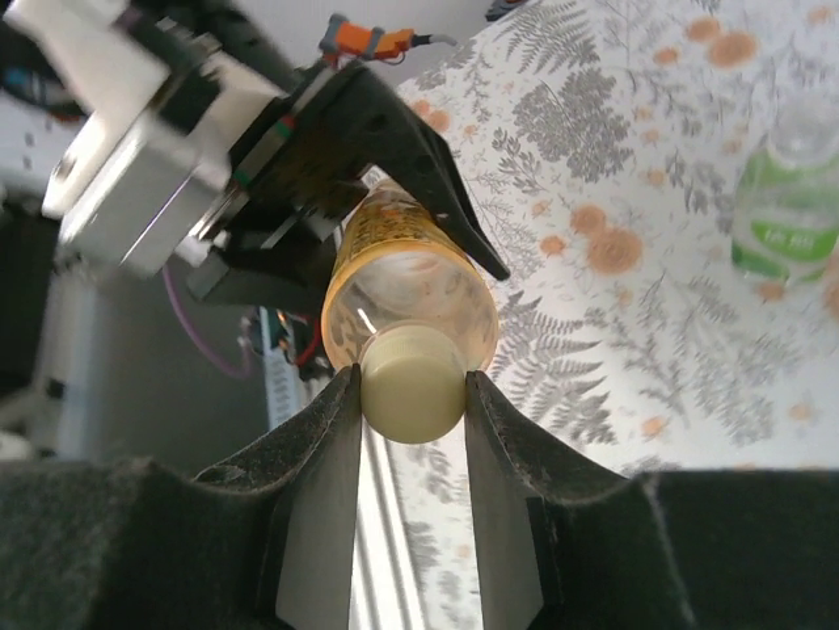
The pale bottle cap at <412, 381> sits 0.5 in from the gripper's fingertips.
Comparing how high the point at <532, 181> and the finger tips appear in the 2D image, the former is higher.
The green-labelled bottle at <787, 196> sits 10.4 in from the gripper's fingertips.
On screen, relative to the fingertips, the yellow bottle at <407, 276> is higher.
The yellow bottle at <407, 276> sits 1.5 in from the gripper's fingertips.
